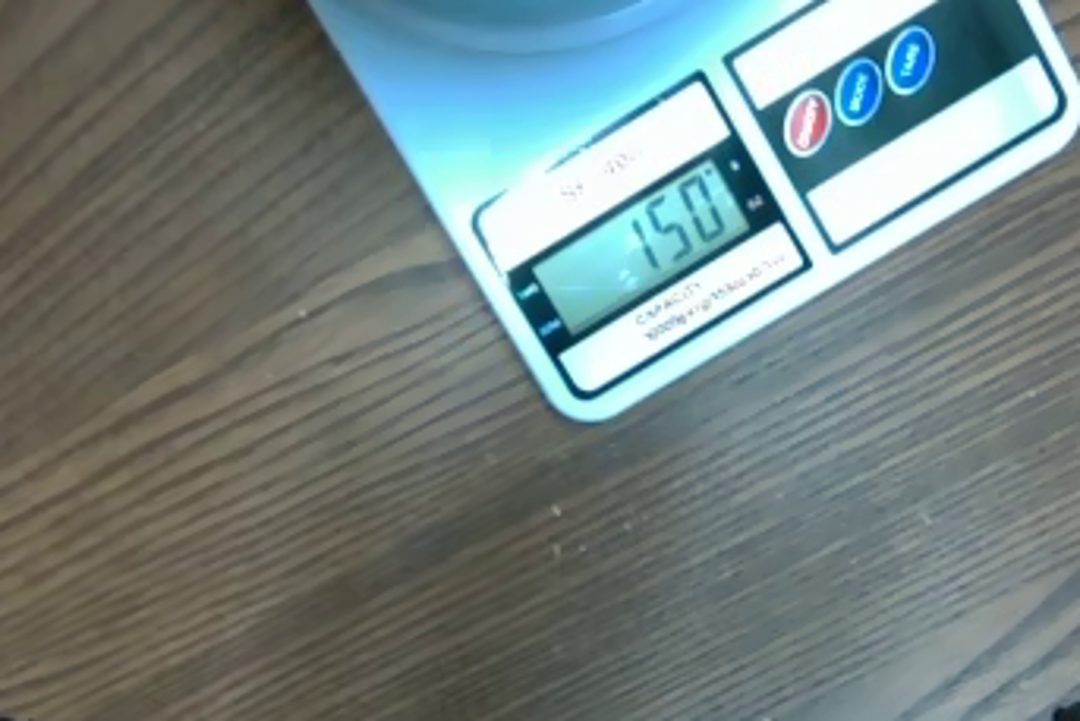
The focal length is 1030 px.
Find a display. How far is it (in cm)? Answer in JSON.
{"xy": [656, 240], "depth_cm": 25.6}
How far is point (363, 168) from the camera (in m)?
0.277
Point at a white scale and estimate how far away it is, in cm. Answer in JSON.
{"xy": [684, 146], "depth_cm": 25.1}
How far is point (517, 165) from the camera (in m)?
0.252
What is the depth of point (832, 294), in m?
0.271
